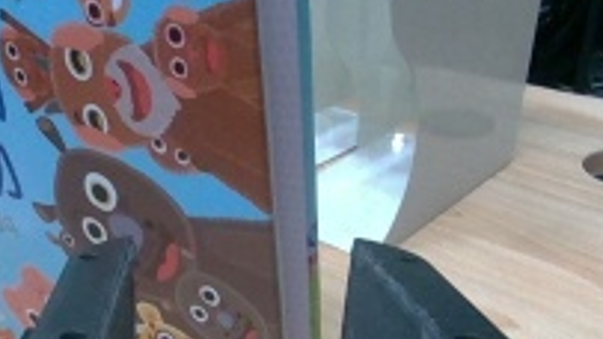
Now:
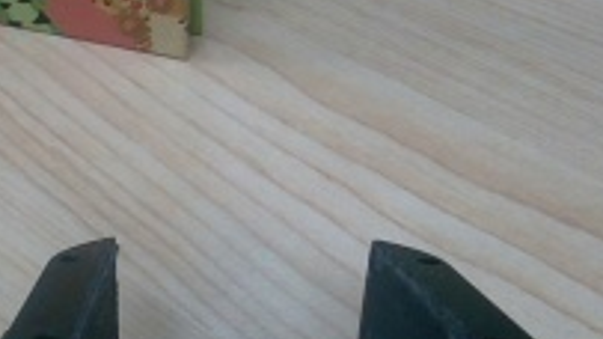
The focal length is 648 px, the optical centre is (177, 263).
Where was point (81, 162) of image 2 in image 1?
out of view
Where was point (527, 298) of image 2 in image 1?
out of view
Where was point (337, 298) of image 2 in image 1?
out of view
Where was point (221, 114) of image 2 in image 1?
out of view
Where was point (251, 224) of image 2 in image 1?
out of view
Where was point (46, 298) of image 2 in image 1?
on the gripper
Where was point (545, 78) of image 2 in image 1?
out of view
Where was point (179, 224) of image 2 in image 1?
out of view
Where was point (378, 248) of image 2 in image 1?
on the gripper
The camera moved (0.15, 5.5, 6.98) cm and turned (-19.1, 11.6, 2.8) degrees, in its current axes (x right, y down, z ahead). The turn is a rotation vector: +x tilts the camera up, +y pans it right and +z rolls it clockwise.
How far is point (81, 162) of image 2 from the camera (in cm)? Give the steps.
In image 1: out of view, so can't triangulate
Depth: about 15.5 cm
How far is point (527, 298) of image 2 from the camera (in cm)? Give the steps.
In image 1: out of view, so can't triangulate
Depth: about 12.8 cm
